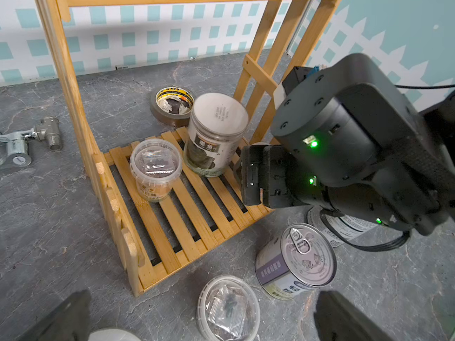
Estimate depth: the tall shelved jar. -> approximately 31.6cm
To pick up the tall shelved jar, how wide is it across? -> approximately 7.7cm
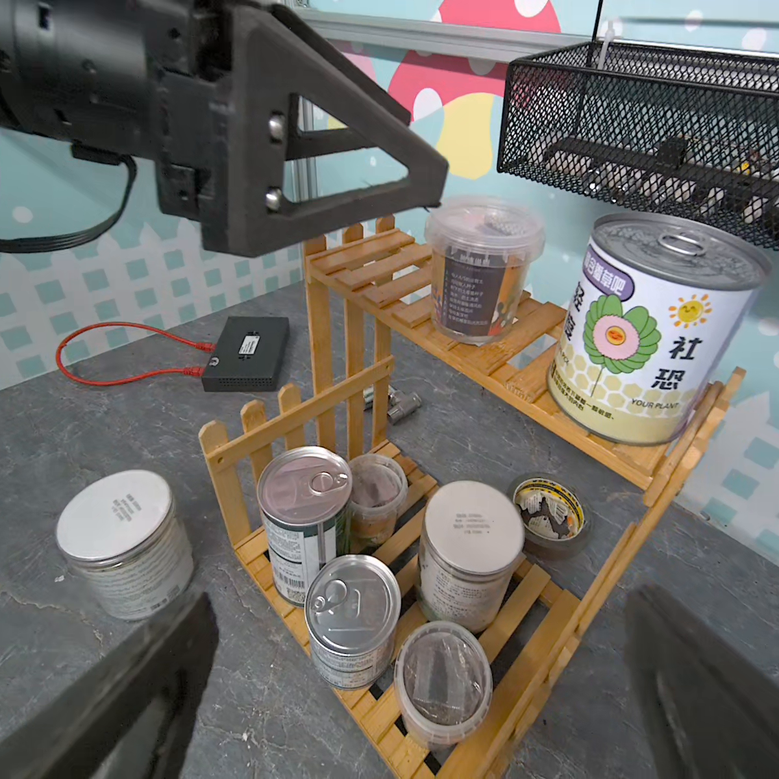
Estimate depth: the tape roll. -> approximately 51.7cm
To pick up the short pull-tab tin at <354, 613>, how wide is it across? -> approximately 7.3cm
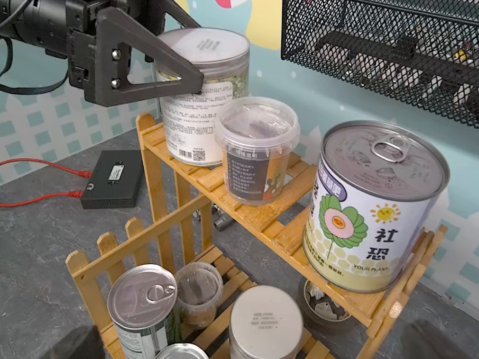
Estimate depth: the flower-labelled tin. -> approximately 17.7cm
